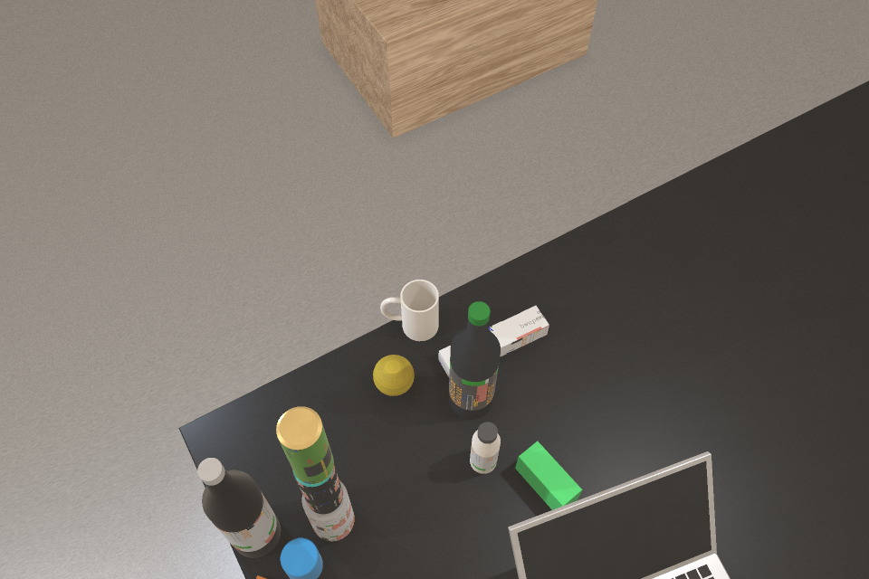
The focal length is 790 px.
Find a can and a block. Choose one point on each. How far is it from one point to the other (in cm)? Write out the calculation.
Can: pixel (305, 444), depth ≈ 90.6 cm
Block: pixel (547, 477), depth ≈ 122.5 cm
Gap in the image plane ≈ 34.0 cm
Depth gap = 122.5 − 90.6 = 31.9 cm
Distance = √(gap in the image plane² + depth gap²) = √(34.0² + 31.9²) = 46.6 cm
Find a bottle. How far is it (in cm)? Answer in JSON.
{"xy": [485, 448], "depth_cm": 120.1}
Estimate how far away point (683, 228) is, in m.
1.543
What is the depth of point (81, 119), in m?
2.762
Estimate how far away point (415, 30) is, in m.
2.386
